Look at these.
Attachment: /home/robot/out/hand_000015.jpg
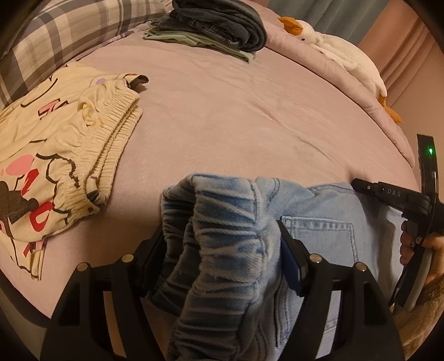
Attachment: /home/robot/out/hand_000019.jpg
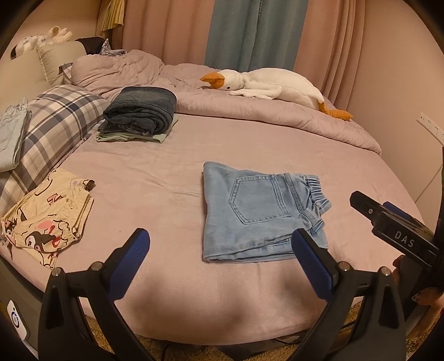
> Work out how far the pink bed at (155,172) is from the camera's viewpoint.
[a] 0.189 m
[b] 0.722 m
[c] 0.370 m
c
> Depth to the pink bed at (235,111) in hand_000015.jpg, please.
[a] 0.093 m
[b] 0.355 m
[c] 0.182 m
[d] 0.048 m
c
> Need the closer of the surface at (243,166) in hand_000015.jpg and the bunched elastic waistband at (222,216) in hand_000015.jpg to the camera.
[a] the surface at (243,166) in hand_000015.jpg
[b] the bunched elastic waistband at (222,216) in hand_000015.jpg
b
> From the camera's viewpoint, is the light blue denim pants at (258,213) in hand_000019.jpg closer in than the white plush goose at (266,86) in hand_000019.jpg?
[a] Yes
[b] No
a
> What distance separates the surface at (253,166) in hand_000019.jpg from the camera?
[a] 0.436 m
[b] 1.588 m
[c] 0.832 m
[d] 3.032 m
a
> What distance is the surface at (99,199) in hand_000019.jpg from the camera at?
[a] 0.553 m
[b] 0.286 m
b
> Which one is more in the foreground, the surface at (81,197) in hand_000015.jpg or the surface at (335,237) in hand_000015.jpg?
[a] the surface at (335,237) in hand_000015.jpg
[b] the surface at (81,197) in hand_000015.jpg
b
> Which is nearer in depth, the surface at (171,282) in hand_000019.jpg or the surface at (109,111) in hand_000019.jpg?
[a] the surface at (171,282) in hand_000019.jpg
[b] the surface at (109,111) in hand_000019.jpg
a
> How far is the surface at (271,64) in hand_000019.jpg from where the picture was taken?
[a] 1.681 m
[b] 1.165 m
b
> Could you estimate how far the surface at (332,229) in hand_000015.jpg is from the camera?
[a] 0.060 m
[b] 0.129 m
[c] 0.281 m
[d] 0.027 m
b
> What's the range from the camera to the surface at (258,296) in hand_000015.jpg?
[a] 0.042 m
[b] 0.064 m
b
